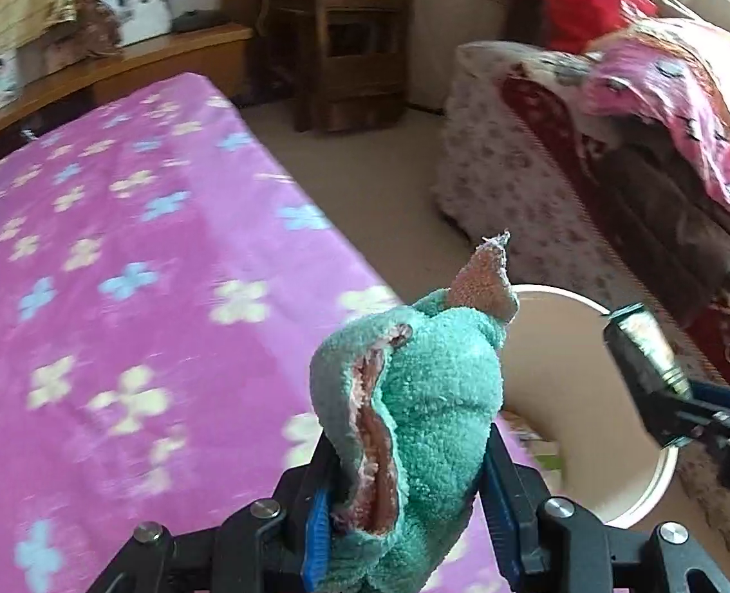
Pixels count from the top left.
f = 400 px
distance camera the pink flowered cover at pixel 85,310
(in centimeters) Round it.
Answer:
around 24 cm
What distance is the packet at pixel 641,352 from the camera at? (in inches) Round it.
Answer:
around 6 in
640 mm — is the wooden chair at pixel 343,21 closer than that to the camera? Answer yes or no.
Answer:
no
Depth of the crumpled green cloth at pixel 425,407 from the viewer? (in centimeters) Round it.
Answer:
around 9 cm
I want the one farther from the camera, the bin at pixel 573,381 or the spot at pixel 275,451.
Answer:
the bin at pixel 573,381
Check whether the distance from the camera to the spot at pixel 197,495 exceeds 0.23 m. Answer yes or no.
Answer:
no
